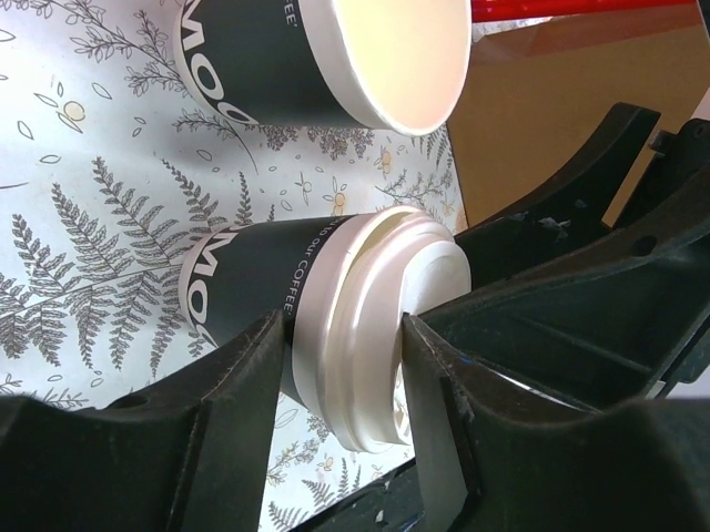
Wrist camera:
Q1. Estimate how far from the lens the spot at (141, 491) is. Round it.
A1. I'd say 5 centimetres.

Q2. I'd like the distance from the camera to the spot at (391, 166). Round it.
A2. It's about 34 centimetres away.

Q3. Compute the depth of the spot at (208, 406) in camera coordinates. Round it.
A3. I'd estimate 7 centimetres.

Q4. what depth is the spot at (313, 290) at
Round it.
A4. Maybe 14 centimetres.

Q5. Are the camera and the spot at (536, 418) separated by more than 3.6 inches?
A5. No

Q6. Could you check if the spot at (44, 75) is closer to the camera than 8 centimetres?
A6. No

